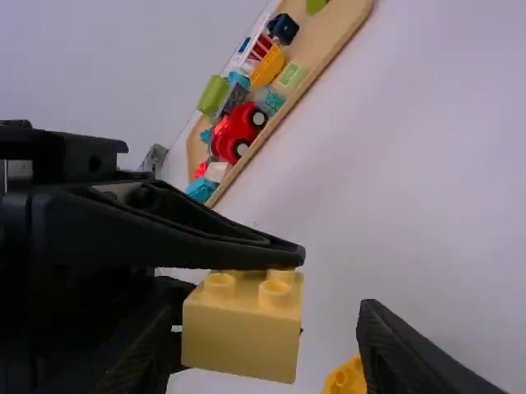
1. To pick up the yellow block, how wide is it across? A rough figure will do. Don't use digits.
three centimetres
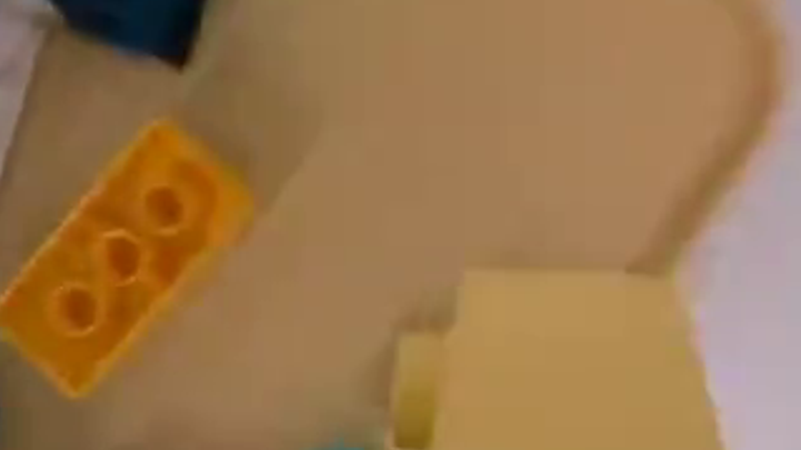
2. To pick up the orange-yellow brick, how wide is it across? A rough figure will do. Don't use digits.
three centimetres
